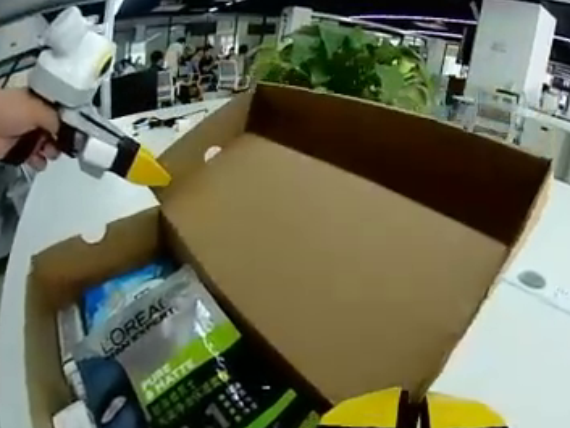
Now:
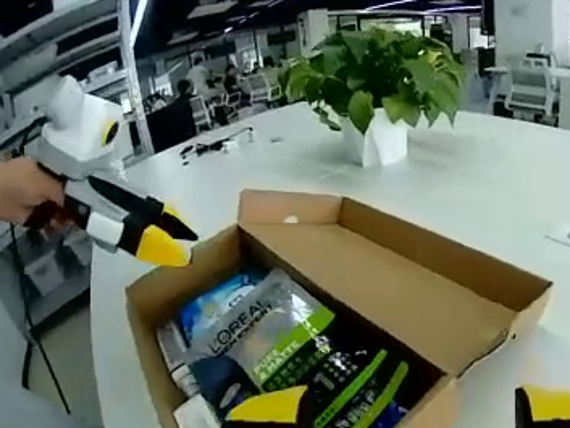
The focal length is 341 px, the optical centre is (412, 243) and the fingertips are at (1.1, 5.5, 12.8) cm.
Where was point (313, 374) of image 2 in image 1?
[205, 405]
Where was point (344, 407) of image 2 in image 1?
out of view
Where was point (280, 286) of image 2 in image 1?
[186, 288]
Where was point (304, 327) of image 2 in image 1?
[204, 343]
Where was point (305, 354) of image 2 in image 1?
[200, 378]
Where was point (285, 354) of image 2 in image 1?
[177, 373]
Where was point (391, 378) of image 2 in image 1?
out of view
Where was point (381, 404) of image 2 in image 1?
out of view
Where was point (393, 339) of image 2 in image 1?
[302, 379]
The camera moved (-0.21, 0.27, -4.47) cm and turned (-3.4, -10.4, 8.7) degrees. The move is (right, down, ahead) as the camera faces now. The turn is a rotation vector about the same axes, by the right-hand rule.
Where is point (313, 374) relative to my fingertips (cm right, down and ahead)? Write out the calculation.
In image 1: (205, 405)
Lens distortion: too large to triangulate
Depth by eye: about 20.2 cm
Right of the camera: about -6.4 cm
Down from the camera: about 8.5 cm
Offset = (right, down, depth) - fingertips = (-6.4, 8.5, 20.2) - (1.1, 5.5, 12.8) = (-7.5, 3.0, 7.4) cm
Between the fingers? no
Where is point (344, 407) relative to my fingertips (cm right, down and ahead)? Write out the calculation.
In image 1: out of view, so can't triangulate
Depth by eye: about 18.3 cm
Right of the camera: about -4.0 cm
Down from the camera: about 9.8 cm
Offset = (right, down, depth) - fingertips = (-4.0, 9.8, 18.3) - (1.1, 5.5, 12.8) = (-5.1, 4.3, 5.5) cm
Between the fingers? no
